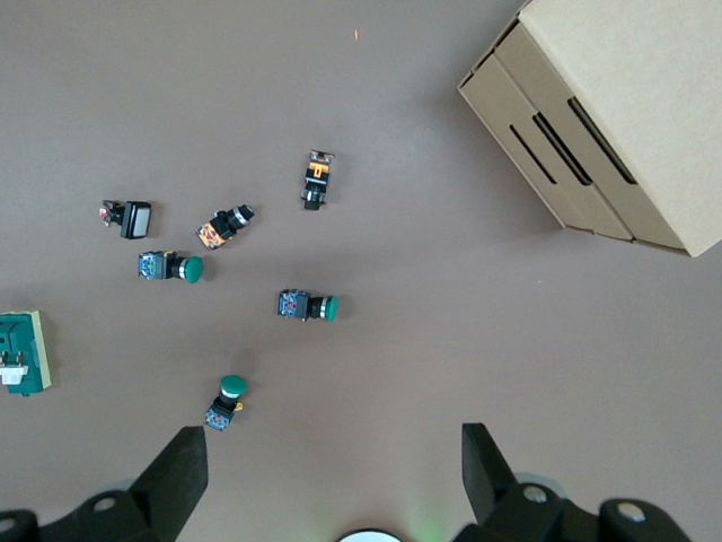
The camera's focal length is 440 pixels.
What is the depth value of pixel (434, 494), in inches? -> It's roughly 27.0 inches from the lens.
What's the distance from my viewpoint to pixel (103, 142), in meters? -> Around 0.590 meters.
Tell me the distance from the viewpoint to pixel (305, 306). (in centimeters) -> Depth: 60.2 centimeters.
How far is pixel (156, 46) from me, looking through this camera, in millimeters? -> Roughly 565 millimeters from the viewpoint.
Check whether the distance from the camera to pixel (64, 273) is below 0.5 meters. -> nope
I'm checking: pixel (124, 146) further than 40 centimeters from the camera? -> yep
